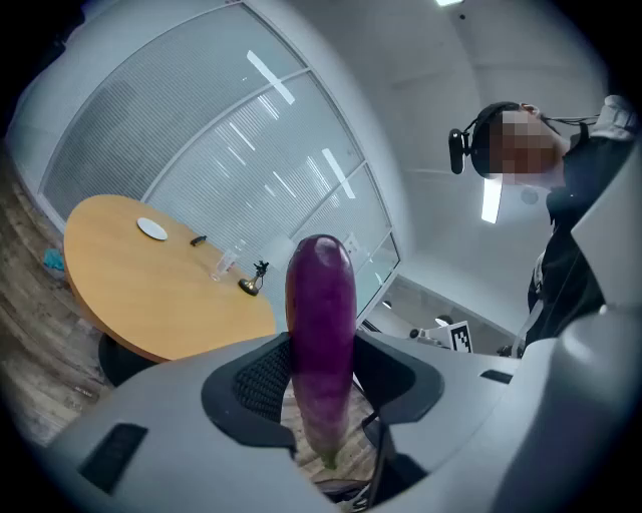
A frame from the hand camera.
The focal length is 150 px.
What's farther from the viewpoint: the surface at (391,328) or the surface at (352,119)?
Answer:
The surface at (391,328)
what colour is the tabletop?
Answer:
light orange-brown
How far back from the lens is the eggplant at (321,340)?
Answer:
~0.097 m
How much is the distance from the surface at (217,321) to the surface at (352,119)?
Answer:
~2.057 m
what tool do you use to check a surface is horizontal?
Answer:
a spirit level
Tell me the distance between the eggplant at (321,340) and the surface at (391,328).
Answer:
~5.045 m
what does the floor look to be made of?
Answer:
It looks like wood or wood-effect planks.
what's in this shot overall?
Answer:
A gripper's wrist view of an indoor room, with an item held between its jaws, a round-edged table to one side and a person wearing a headset on the other.
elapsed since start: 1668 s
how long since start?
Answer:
1668 s
